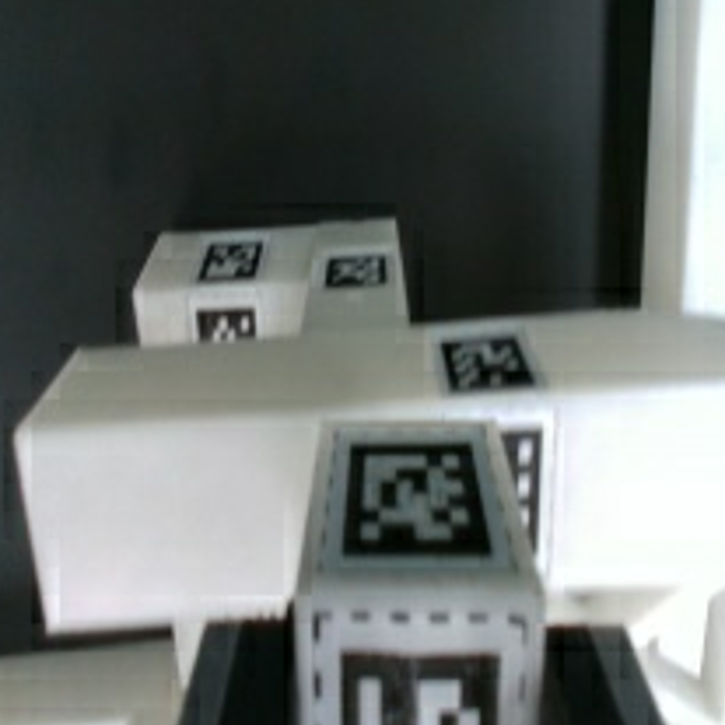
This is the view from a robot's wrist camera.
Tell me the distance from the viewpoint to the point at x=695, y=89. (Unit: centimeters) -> about 18.2 cm
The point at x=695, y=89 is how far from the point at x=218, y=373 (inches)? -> about 6.3 in
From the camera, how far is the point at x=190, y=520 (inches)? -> about 5.2 in
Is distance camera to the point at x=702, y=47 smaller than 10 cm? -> no
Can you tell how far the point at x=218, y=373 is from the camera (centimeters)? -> about 14.1 cm
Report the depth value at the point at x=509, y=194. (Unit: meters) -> about 0.216 m
